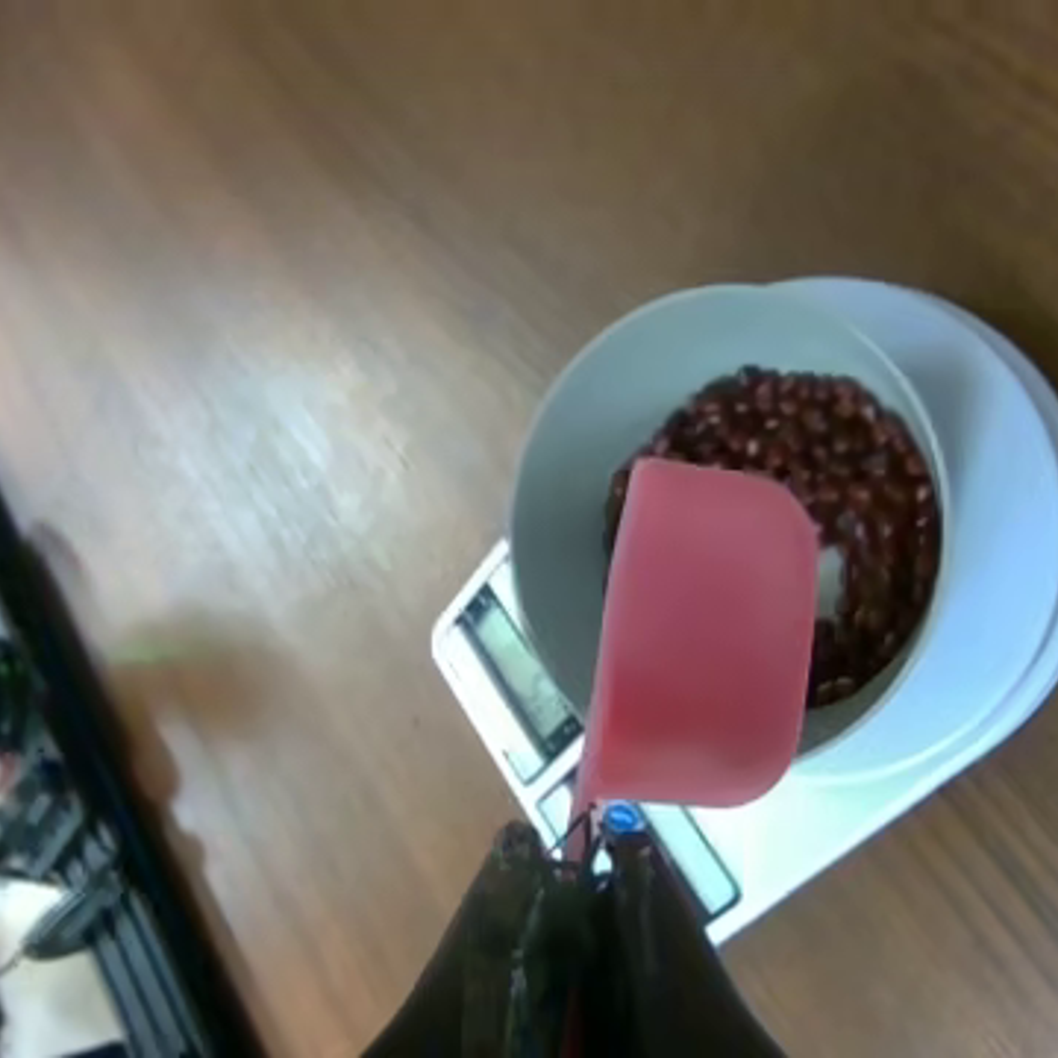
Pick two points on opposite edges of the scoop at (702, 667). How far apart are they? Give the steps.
Real size ≈ 4.4 cm
Edges: (683, 804), (731, 472)
Size in pixels = √((731 − 683)² + (804 − 472)²) = 335 px
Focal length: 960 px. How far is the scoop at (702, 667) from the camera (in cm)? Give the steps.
Depth = focal length × real size ÷ size in pixels = 960 × 4.4 ÷ 335 = 12.6 cm
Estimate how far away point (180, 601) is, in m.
0.493
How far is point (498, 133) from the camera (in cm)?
38.8
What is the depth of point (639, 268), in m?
0.348
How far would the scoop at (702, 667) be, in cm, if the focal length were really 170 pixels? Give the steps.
Depth = focal length × real size ÷ size in pixels = 170 × 4.4 ÷ 335 = 2.2 cm
